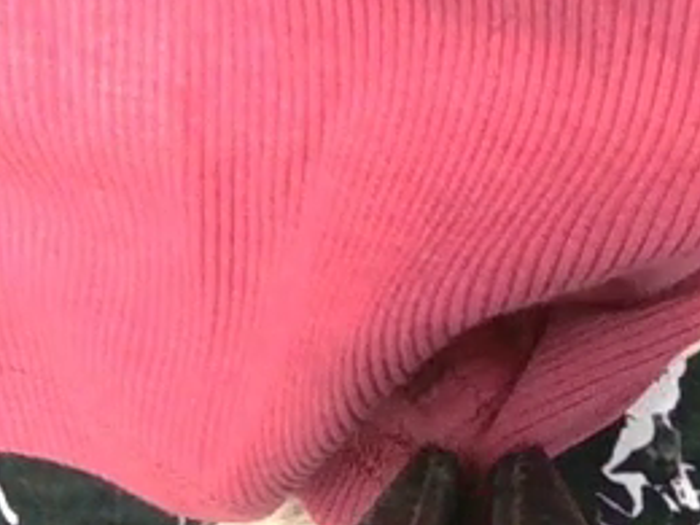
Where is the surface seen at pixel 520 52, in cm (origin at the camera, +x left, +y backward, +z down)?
(-1.8, -12.0, -2.1)

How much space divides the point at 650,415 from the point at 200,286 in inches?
2.31

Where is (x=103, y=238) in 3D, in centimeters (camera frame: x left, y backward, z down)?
(2.9, -14.5, -0.3)

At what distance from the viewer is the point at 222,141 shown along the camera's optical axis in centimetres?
13.4

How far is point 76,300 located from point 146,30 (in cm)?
3.7

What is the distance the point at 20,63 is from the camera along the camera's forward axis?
0.14 metres

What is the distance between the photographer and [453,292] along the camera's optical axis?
5.04 inches

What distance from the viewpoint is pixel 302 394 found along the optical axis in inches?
5.52

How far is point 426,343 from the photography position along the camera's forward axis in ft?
0.43

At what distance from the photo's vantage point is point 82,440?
162 mm

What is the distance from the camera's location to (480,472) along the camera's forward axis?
0.469 feet

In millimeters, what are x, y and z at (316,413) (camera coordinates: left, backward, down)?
(4, -141, 18)

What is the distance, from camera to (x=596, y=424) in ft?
0.46

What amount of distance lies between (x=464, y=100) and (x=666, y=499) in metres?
0.06

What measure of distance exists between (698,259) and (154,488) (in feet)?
0.26

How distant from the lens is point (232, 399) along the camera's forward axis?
0.15 metres

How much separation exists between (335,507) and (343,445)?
0.01 meters

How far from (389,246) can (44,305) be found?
4.8cm
